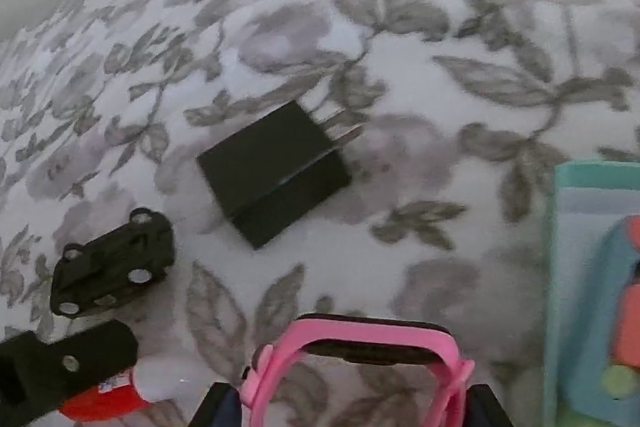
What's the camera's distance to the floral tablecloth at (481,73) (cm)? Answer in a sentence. The range from the camera to the floral tablecloth at (481,73) is 18.4 centimeters.
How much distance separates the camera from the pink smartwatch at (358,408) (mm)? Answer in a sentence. The z-distance from the camera to the pink smartwatch at (358,408) is 148 millimeters.
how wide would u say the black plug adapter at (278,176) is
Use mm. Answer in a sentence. In reality, the black plug adapter at (278,176) is 50 millimeters wide.
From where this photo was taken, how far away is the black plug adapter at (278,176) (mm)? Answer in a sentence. The distance from the camera to the black plug adapter at (278,176) is 160 millimeters.
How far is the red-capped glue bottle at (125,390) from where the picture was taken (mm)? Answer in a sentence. The range from the camera to the red-capped glue bottle at (125,390) is 155 millimeters.
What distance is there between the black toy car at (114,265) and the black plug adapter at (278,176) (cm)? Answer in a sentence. Taking depth into account, the black toy car at (114,265) and the black plug adapter at (278,176) are 8.5 centimeters apart.
